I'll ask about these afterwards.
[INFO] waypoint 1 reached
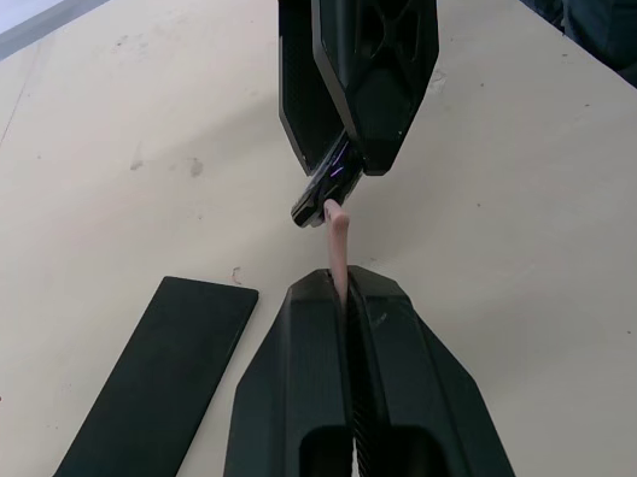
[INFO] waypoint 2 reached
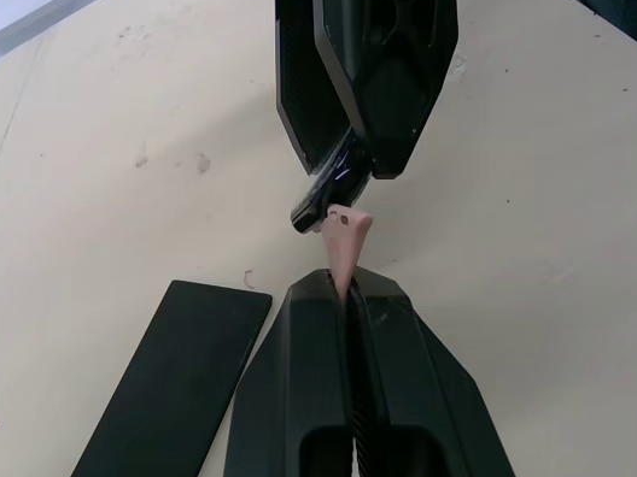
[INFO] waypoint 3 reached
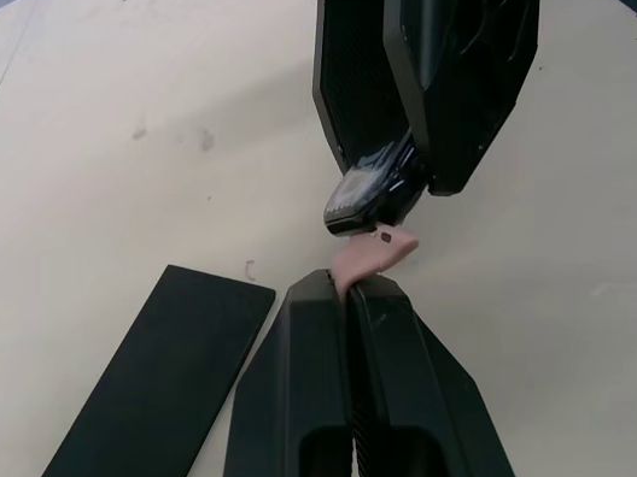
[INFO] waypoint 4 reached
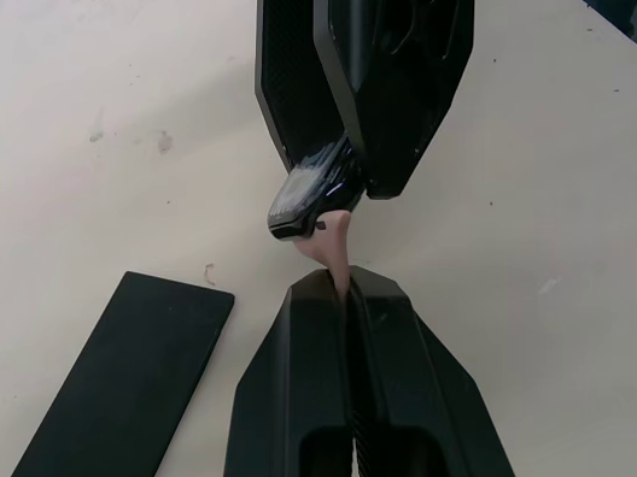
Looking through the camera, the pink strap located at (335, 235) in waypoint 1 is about 9.1 cm away.
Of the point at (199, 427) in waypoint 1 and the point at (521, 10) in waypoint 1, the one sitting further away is the point at (521, 10) in waypoint 1.
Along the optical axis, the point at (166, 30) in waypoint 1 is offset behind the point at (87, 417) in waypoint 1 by 25.7 cm.
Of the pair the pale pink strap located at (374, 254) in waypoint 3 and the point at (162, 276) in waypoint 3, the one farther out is the point at (162, 276) in waypoint 3.
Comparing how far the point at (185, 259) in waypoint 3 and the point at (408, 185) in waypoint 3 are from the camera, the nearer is the point at (408, 185) in waypoint 3.
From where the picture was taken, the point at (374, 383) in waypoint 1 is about 6.4 cm away.
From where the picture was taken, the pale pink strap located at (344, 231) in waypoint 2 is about 9.1 cm away.
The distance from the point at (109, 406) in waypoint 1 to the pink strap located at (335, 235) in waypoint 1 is 16.4 cm.
